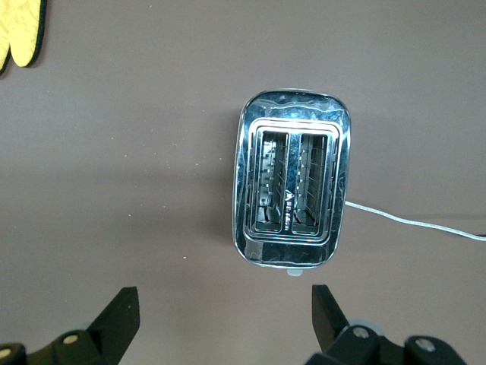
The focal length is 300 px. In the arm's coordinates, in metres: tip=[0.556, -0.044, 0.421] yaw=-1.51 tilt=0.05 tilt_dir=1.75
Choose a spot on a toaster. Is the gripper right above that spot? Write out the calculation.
Toaster: at (293, 187)
Going straight down, the gripper lands at: (244, 205)
Offset right in the image ≈ 0.067 m
Offset up in the image ≈ 0.025 m
Image right, in the arm's axes = (cos(yaw), sin(yaw)) = (cos(-1.51), sin(-1.51)) = (0.061, -0.998)
Image up, in the arm's axes = (-sin(yaw), cos(yaw)) = (0.998, 0.061)
Move = offset right · image right + offset up · image up = 0.067 · (0.061, -0.998) + 0.025 · (0.998, 0.061) = (0.029, -0.065) m
New position = tip + move = (0.556, -0.044) + (0.029, -0.065) = (0.585, -0.109) m
Length of the move = √(0.029² + (-0.065)²) = 0.071 m
Lined up (within 0.02 m)? 0.071 ≥ 0.02, so no
